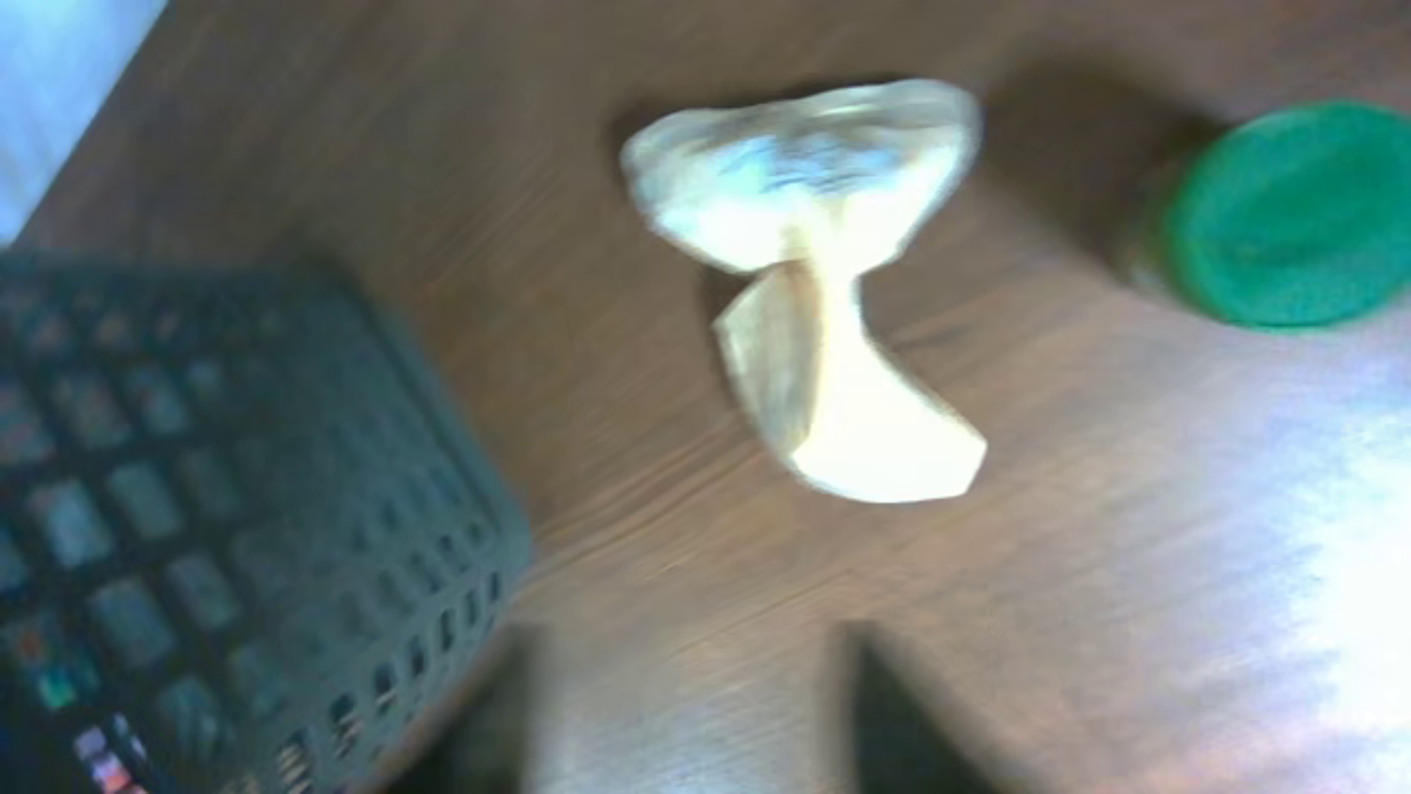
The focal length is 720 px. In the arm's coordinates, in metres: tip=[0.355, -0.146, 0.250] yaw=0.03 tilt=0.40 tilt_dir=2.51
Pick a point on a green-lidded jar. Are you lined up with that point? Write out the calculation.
Green-lidded jar: pixel (1275, 234)
Spot straight below the gripper: (859, 397)
Offset right in the image ~ 0.121 m
Offset up in the image ~ 0.059 m
Image right, in the arm's axes = (cos(yaw), sin(yaw)) = (cos(0.03), sin(0.03)) = (1.000, 0.030)
Image up, in the arm's axes = (-sin(yaw), cos(yaw)) = (-0.030, 1.000)
Move = offset right * image right + offset up * image up = 0.121 * (1.000, 0.030) + 0.059 * (-0.030, 1.000) = (0.119, 0.063) m
Goal = tip + move = (0.355, -0.146) + (0.119, 0.063) = (0.474, -0.083) m
Length of the move = sqrt(0.119**2 + 0.063**2) = 0.135 m
Lined up (within 0.02 m)? 0.135 >= 0.02, so no
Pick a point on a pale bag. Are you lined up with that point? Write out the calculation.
Pale bag: pixel (790, 188)
Spot straight below the gripper: (859, 397)
Offset right in the image ~ -0.027 m
Offset up in the image ~ 0.077 m
Image right, in the arm's axes = (cos(yaw), sin(yaw)) = (cos(0.03), sin(0.03)) = (1.000, 0.030)
Image up, in the arm's axes = (-sin(yaw), cos(yaw)) = (-0.030, 1.000)
Move = offset right * image right + offset up * image up = -0.027 * (1.000, 0.030) + 0.077 * (-0.030, 1.000) = (-0.029, 0.076) m
Goal = tip + move = (0.355, -0.146) + (-0.029, 0.076) = (0.326, -0.070) m
Length of the move = sqrt((-0.029)**2 + 0.076**2) = 0.081 m
Lined up (within 0.02 m)? 0.081 >= 0.02, so no
